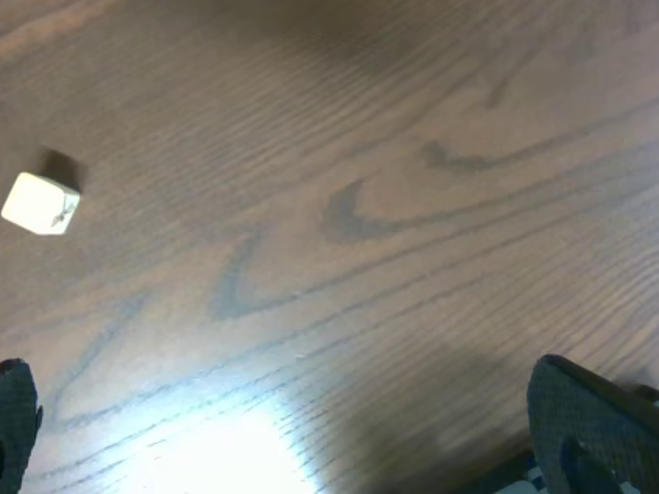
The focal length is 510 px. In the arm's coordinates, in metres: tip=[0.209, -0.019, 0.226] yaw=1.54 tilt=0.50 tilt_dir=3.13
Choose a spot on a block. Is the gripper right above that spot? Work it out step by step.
Block: at (41, 203)
Spot straight below the gripper: (278, 291)
Gap right in the picture ≈ -0.145 m
Gap up in the picture ≈ 0.055 m
Picture right, in the arm's axes = (cos(yaw), sin(yaw)) = (cos(1.54), sin(1.54)) = (0.031, 1.000)
Picture up, in the arm's axes = (-sin(yaw), cos(yaw)) = (-1.000, 0.031)
Move = gap right × picture right + gap up × picture up = -0.145 × (0.031, 1.000) + 0.055 × (-1.000, 0.031) = (-0.059, -0.143) m
New position = tip + move = (0.209, -0.019) + (-0.059, -0.143) = (0.150, -0.162) m
Distance to move = √((-0.059)² + (-0.143)²) = 0.155 m
Lined up (within 0.02 m)? 0.155 ≥ 0.02, so no
